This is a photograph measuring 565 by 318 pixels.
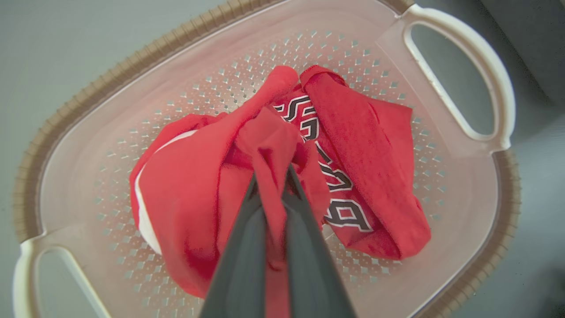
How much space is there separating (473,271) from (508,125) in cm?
9.5

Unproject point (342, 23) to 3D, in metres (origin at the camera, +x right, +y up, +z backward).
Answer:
(0.050, 0.108, -0.179)

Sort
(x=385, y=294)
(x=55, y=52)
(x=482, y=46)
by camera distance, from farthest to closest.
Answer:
(x=55, y=52), (x=385, y=294), (x=482, y=46)

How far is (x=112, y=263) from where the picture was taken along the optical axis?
0.511ft

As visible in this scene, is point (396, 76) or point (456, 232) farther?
point (396, 76)

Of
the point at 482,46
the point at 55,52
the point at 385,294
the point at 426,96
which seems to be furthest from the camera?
the point at 55,52

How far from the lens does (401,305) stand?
13.9 cm

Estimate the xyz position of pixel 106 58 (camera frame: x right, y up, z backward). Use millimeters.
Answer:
(-179, 96, -210)

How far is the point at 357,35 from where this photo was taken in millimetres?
183

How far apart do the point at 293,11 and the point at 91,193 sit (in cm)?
20.8

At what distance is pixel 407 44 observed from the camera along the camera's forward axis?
0.531 ft

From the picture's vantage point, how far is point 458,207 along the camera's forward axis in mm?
163

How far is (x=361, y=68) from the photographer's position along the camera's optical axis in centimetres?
20.7

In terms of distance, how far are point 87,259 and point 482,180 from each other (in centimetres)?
28.5

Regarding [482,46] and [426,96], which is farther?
[426,96]

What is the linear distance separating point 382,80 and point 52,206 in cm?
27.3

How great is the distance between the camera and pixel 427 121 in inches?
7.19

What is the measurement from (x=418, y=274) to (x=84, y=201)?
247 mm

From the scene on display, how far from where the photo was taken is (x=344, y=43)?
0.196m

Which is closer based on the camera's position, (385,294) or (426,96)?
(385,294)

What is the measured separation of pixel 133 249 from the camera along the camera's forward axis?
0.581 ft

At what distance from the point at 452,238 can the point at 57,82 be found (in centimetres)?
39.1

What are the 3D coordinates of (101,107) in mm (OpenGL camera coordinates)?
(-121, 30, -139)
